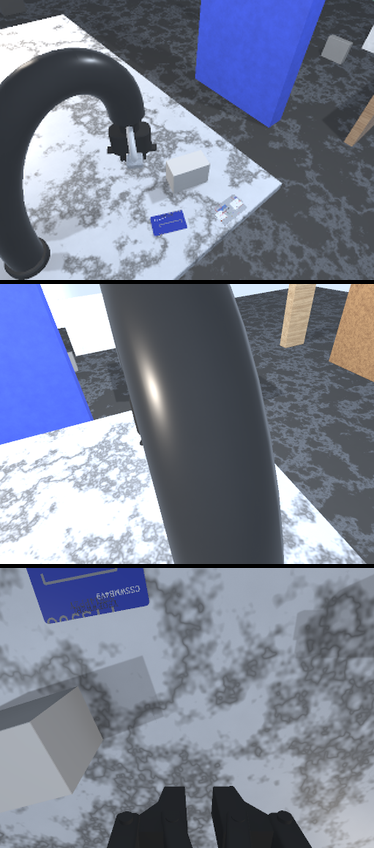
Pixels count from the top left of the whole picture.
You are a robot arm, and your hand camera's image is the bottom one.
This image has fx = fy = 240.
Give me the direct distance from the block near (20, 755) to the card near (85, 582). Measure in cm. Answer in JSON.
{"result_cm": 13.4}
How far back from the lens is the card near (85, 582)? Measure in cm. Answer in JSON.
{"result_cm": 18.5}
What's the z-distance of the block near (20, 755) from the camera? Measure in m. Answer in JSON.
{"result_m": 0.146}
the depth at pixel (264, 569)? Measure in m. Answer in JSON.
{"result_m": 0.190}
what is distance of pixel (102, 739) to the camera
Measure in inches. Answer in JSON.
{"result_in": 9.1}
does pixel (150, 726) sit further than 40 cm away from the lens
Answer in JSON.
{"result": false}
